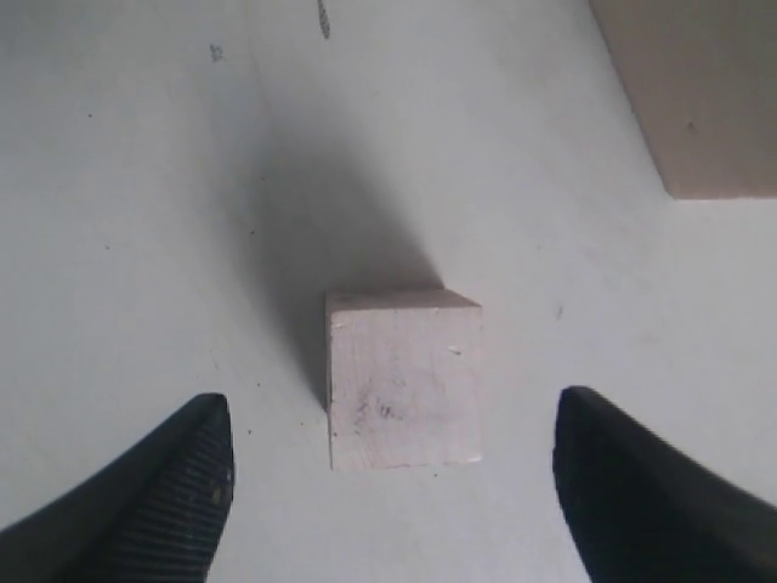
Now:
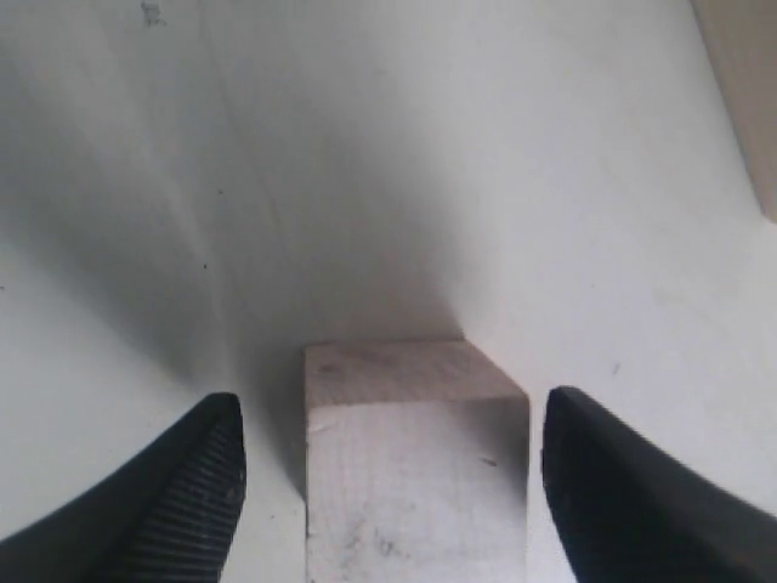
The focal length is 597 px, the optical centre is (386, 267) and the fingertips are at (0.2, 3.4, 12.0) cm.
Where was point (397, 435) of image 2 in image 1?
[392, 331]
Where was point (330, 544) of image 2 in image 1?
[347, 408]
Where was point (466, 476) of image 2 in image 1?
[440, 362]
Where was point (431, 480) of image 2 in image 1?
[416, 364]
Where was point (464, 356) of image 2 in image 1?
[442, 295]
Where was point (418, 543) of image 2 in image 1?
[407, 409]
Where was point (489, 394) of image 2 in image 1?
[456, 306]
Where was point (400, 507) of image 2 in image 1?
[394, 382]
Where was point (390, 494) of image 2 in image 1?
[387, 373]
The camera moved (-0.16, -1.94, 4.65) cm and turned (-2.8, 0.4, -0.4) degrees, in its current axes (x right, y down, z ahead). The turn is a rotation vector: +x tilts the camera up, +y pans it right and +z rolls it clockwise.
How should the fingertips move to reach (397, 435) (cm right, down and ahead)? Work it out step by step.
Match in image 1: (392, 331)
Lens distortion: small
Corrected for the turn = (392, 331) rotated by (2.8, -0.4, 0.4) degrees = (387, 302)
Shift in y = 302 - 435 = -133 px
Pixels from centre = 302 - 267 = 35 px
Depth = (focal length * move down - pixels from centre * move ahead) / shift = (597 * (-1.94) - 35 * 4.65) / (-133) = (-1158.18 - 162.75) / (-133) = -1320.93 / (-133) = 9.9 cm
Right of the camera = (x - centre x) * depth / focal length = (397 - 386) * 9.9 / 597 = 0.2 cm
Down from the camera = (y - centre y) * depth / focal length = (435 - 267) * 9.9 / 597 = 2.8 cm
From the fingertips = (right, down, depth) - fingertips = (0.2, 2.8, 9.9) - (0.2, 3.4, 12.0) = (0.0, -0.6, -2.1) cm
Between the fingers? maybe
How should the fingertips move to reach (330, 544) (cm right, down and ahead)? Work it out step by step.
Match in image 1: (347, 408)
Lens distortion: small
Corrected for the turn = (347, 408) rotated by (2.8, -0.4, 0.4) degrees = (342, 377)
Shift in y = 377 - 544 = -167 px
Pixels from centre = 377 - 267 = 110 px
Depth = (focal length * move down - pixels from centre * move ahead) / shift = (597 * (-1.94) - 110 * 4.65) / (-167) = (-1158.18 - 511.5) / (-167) = -1669.68 / (-167) = 10.0 cm
Right of the camera = (x - centre x) * depth / focal length = (330 - 386) * 10.0 / 597 = -0.9 cm
Down from the camera = (y - centre y) * depth / focal length = (544 - 267) * 10.0 / 597 = 4.6 cm
From the fingertips = (right, down, depth) - fingertips = (-0.9, 4.6, 10.0) - (0.2, 3.4, 12.0) = (-1.1, 1.2, -2.0) cm
Between the fingers? yes
